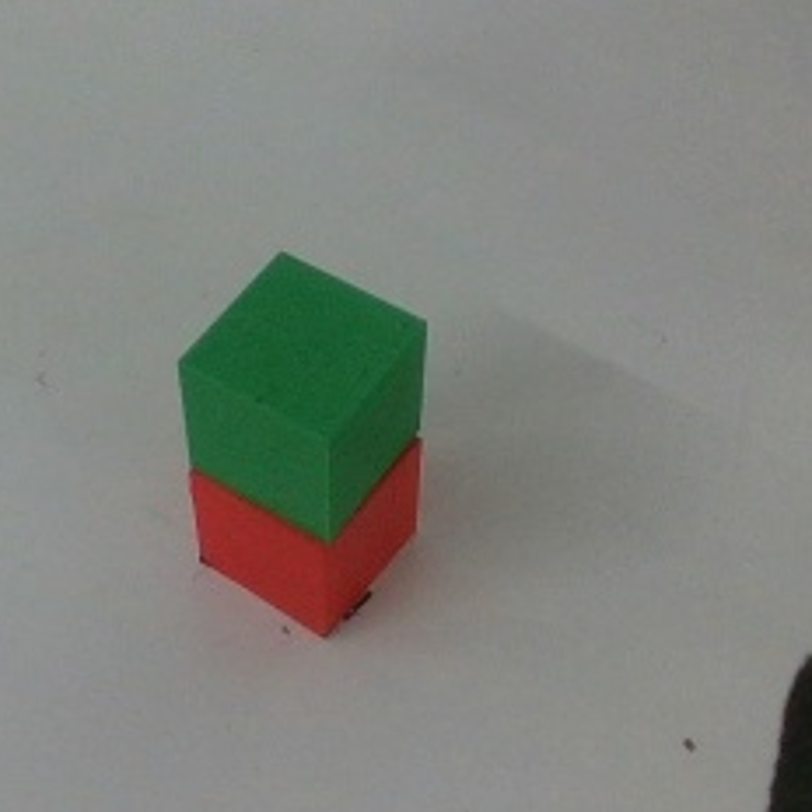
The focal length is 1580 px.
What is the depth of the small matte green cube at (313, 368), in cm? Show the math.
Physical span ≈ 6.9 cm
Edges: (244, 496), (358, 288)
Span in pixels = √((358 - 244)² + (496 - 288)²) = 237 px
Distance from the camera = focal length · physical span / span in pixels = 1580 · 6.9 / 237 = 46.0 cm
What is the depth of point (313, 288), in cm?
44.3
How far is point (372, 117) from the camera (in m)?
0.62
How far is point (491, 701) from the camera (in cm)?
46.9
